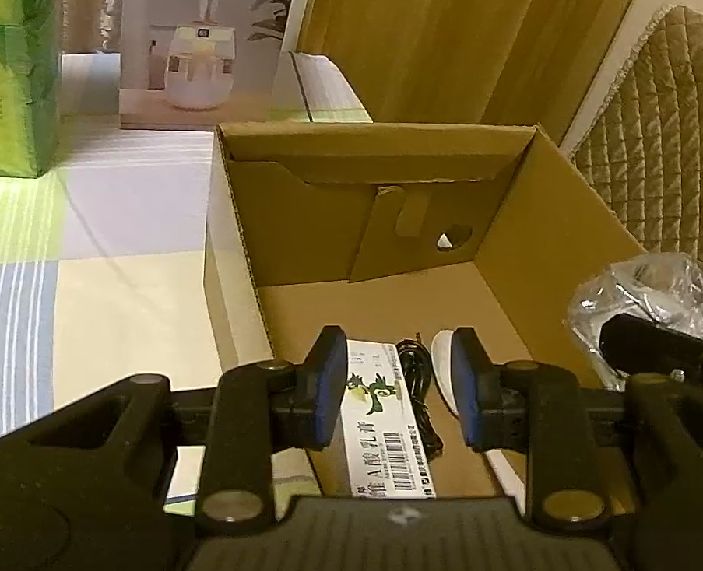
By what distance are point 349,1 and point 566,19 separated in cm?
34.1

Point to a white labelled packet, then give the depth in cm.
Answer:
[388, 428], 28.3 cm

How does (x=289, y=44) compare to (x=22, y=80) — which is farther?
(x=289, y=44)

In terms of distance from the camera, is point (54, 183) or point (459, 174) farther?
point (54, 183)

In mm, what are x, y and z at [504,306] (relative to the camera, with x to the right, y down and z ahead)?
(112, 17, 420)

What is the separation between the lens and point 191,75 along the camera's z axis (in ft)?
1.435

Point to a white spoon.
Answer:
(443, 366)

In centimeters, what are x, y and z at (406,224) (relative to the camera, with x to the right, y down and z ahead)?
(3.6, -4.0, 38.0)

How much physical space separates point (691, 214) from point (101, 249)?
66.7 cm

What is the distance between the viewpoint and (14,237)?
0.357 metres

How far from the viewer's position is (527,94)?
81.1 cm

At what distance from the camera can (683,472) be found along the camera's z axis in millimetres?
62

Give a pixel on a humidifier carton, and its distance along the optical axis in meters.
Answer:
[209, 15], 0.401 meters

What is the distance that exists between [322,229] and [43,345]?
0.189m

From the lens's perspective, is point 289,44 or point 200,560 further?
point 289,44

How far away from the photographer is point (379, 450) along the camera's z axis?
26.7 cm

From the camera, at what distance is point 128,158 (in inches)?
17.27

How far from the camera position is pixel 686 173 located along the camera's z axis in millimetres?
650

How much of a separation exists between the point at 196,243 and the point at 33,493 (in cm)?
35.0

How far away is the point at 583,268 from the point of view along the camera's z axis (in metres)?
0.339
